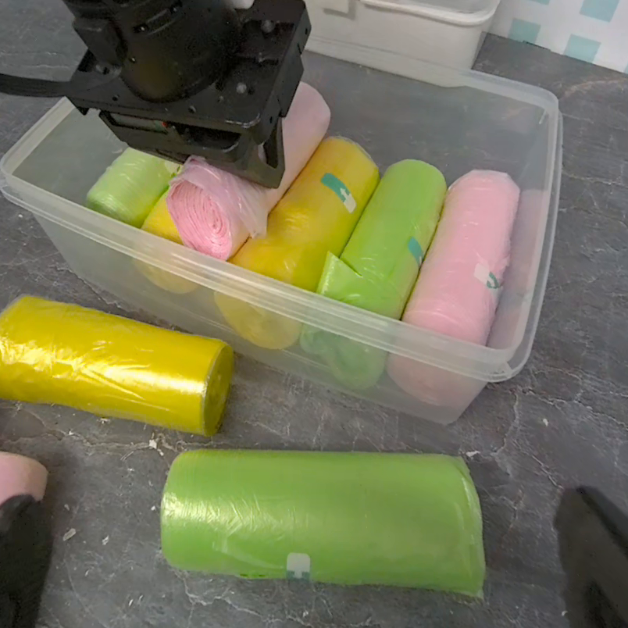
- Of the green roll seen at 264,513 and the pink roll seen at 217,204, which one is farther from the camera?
- the pink roll
- how long is the green roll seen at 264,513 actually, not in the image
I need it in centimeters.
- 14cm
- the depth at the yellow roll seen at 61,354, in centimeters?
- 28cm
